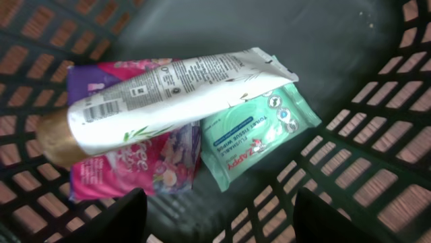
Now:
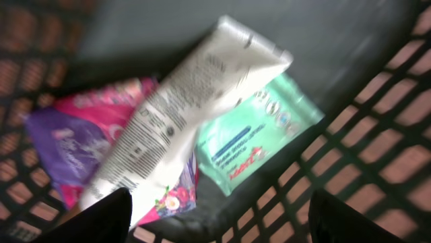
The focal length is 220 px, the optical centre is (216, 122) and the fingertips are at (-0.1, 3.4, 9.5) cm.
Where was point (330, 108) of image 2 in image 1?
[326, 115]
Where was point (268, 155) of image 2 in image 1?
[267, 150]
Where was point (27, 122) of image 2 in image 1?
[70, 71]
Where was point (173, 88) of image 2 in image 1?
[197, 64]
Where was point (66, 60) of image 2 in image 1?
[112, 38]
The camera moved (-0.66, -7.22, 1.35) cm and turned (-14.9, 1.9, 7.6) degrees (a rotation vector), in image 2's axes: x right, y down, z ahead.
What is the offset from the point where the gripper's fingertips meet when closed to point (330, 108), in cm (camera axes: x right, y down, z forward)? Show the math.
Same point in image 1: (326, 115)
Lens distortion: small
With the camera's turn undone = (326, 115) rotated by (14.9, -1.9, -7.6) degrees = (317, 42)
Parallax in y = 42 - 108 = -66 px
Pixels from centre = 42 - 122 = -80 px
Depth = (focal length × move down - pixels from centre × move ahead) / parallax = (220 × (-7.22) - (-80) × 1.35) / (-66) = (-1588.4 - (-108)) / (-66) = -1480.4 / (-66) = 22.4 cm
Right of the camera ≈ 11.8 cm
Down from the camera ≈ -1.4 cm
From the fingertips = (right, down, depth) - fingertips = (11.8, -1.4, 22.4) - (-0.1, 3.4, 9.5) = (11.9, -4.8, 12.9) cm
Between the fingers? no
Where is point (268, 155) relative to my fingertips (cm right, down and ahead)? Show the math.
Same point in image 1: (267, 150)
Lens distortion: small
With the camera's turn undone = (267, 150) rotated by (14.9, -1.9, -7.6) degrees = (259, 86)
Parallax in y = 86 - 155 = -69 px
Pixels from centre = 86 - 122 = -36 px
Depth = (focal length × move down - pixels from centre × move ahead) / parallax = (220 × (-7.22) - (-36) × 1.35) / (-69) = (-1588.4 - (-48.6)) / (-69) = -1539.8 / (-69) = 22.3 cm
Right of the camera = (x - centre x) × depth / focal length = (268 - 216) × 22.3 / 220 = 5.3 cm
Down from the camera = (y - centre y) × depth / focal length = (155 - 122) × 22.3 / 220 = 3.3 cm
From the fingertips = (right, down, depth) - fingertips = (5.3, 3.3, 22.3) - (-0.1, 3.4, 9.5) = (5.4, -0.1, 12.8) cm
Between the fingers? no
